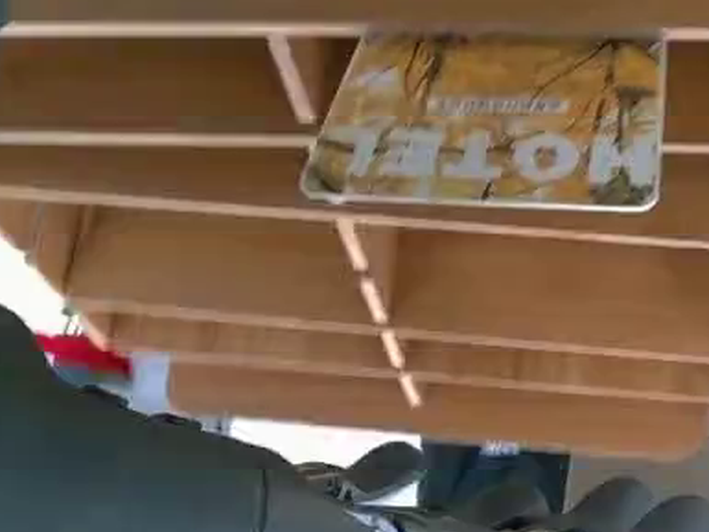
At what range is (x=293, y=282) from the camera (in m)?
0.247

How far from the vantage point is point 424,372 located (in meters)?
0.253

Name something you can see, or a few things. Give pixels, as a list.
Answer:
- card (490, 126)

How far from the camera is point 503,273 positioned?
237mm

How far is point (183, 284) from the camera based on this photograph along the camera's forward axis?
0.844ft

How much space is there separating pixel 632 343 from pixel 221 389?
0.498ft

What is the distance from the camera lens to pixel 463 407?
10.70 inches

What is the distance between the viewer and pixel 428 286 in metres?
0.240

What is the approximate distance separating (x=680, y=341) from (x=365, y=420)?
0.382ft

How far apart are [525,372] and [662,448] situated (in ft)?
0.178

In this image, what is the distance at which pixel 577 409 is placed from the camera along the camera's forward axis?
260 millimetres

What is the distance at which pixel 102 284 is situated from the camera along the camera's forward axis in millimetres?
265

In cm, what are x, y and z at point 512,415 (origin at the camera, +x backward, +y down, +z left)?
(-26.6, 5.1, -5.4)

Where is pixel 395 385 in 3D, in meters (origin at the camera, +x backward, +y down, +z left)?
(-0.280, 0.042, -0.015)
